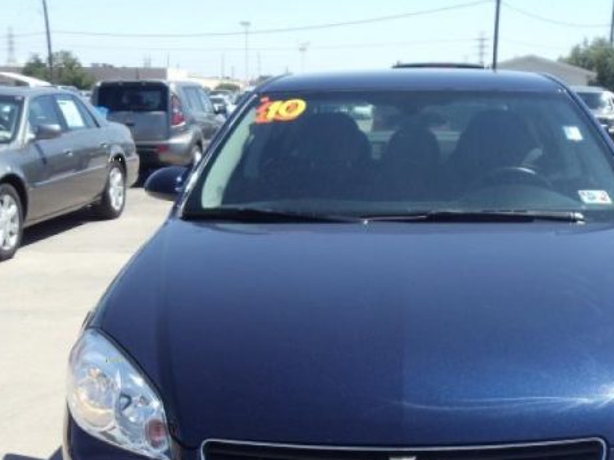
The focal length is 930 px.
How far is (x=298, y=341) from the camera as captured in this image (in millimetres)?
2404

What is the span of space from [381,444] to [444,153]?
5.73 ft

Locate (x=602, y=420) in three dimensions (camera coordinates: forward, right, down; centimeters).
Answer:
(210, 69, 44)

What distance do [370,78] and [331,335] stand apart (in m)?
2.04

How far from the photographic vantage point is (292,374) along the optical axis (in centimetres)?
227

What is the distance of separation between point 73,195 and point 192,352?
778cm

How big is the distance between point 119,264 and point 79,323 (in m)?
2.13

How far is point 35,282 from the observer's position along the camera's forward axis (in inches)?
297

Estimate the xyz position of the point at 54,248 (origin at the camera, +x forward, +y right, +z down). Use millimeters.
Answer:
(9143, -2414, 188)

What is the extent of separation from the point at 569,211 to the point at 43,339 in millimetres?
3689

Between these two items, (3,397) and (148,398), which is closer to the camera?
(148,398)

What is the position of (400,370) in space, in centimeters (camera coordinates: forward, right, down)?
(224, 23, 34)

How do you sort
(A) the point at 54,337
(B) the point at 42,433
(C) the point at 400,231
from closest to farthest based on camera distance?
(C) the point at 400,231, (B) the point at 42,433, (A) the point at 54,337

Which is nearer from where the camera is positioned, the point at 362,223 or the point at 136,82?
the point at 362,223

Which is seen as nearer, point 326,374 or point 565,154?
point 326,374

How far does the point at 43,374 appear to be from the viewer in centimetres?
513

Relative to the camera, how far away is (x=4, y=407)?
463 centimetres

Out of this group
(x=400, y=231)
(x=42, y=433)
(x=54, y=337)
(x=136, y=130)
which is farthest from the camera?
(x=136, y=130)

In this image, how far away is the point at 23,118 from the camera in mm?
9110

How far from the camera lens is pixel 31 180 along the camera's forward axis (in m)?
8.86

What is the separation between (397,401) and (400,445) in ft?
0.39

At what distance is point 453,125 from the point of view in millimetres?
3722

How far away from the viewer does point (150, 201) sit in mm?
13166
